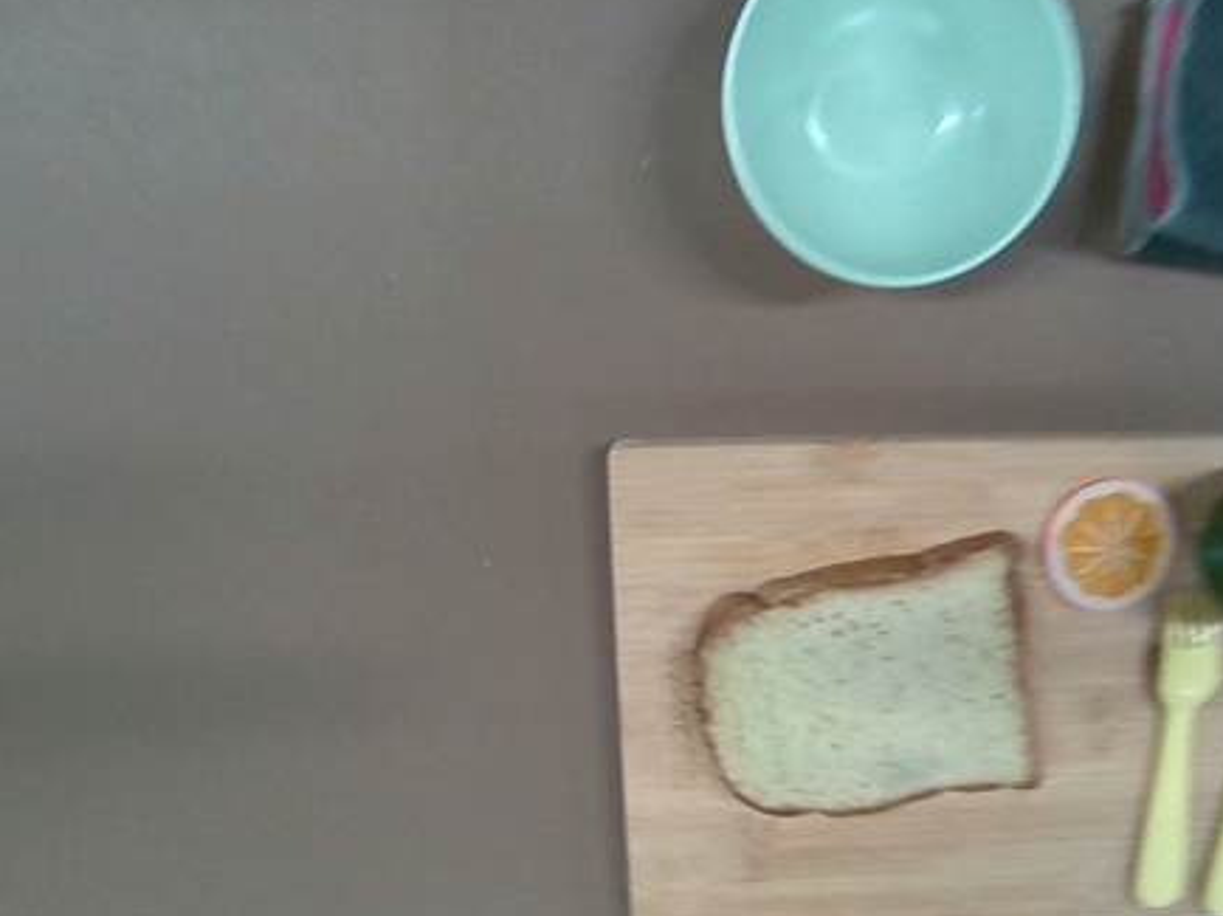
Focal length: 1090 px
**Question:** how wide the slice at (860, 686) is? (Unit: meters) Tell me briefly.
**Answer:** From the image, the width of the slice at (860, 686) is estimated at 0.141 meters.

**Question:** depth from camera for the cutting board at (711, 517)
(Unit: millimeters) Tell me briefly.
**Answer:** In this image, the depth of the cutting board at (711, 517) is roughly 445 millimeters.

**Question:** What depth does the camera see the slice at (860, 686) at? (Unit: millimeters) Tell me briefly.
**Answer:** In this image, the depth of the slice at (860, 686) is roughly 472 millimeters.

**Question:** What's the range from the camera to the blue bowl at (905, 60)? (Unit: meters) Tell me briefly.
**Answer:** The distance from the camera to the blue bowl at (905, 60) is 0.391 meters.

